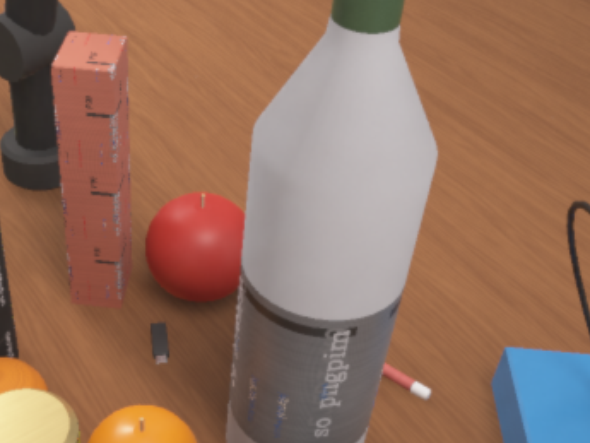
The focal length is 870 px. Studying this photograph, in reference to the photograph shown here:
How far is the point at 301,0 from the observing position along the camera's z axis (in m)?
1.09

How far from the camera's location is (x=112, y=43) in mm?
542

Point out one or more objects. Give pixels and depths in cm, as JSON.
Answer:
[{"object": "box", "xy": [94, 165], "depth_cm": 55.8}]

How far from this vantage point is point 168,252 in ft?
2.00

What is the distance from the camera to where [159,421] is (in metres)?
0.49

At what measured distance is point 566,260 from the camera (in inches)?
29.16

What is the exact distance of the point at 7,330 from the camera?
0.55 m

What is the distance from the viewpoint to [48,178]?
2.398ft

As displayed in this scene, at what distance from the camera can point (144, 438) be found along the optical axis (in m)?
0.47

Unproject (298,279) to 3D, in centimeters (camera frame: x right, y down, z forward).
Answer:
(0.1, 2.8, 42.2)

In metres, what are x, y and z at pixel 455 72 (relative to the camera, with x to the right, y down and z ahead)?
(0.174, -0.162, 0.979)
